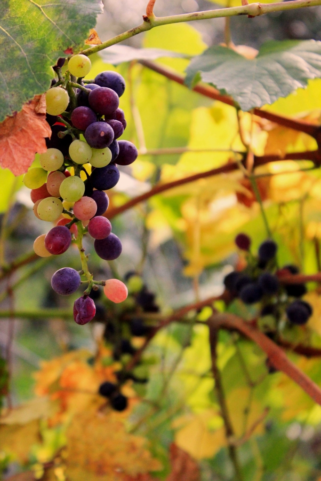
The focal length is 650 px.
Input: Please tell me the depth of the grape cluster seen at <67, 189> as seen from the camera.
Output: around 29.3 centimetres
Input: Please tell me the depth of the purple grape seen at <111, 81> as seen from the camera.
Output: around 32.2 centimetres
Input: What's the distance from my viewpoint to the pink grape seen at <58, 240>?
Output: around 29.6 centimetres
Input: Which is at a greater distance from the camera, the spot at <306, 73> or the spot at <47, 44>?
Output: the spot at <306, 73>
